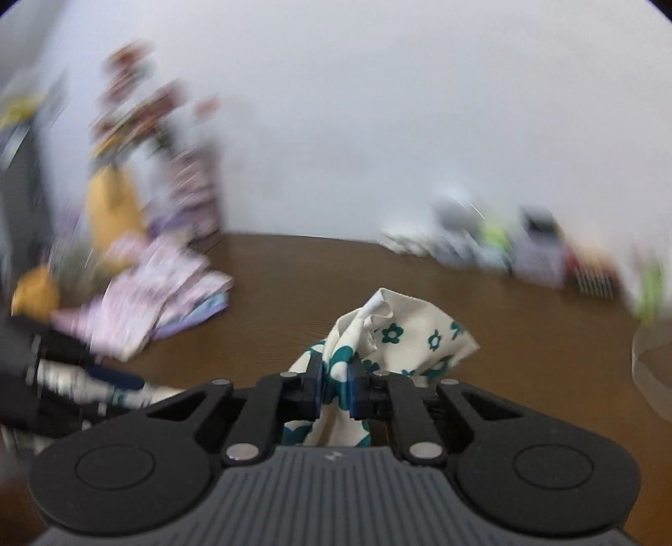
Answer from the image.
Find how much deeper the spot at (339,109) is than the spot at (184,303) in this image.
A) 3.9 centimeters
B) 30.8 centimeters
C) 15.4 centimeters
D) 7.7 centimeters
C)
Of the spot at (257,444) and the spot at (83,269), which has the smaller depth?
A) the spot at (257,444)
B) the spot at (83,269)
A)
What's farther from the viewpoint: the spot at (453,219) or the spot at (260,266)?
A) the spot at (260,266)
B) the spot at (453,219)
A)
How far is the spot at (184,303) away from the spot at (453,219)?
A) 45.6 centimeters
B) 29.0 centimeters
A)
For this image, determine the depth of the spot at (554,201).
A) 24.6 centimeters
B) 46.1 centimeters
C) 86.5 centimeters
B)
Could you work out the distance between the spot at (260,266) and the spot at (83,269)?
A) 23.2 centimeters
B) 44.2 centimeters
B)
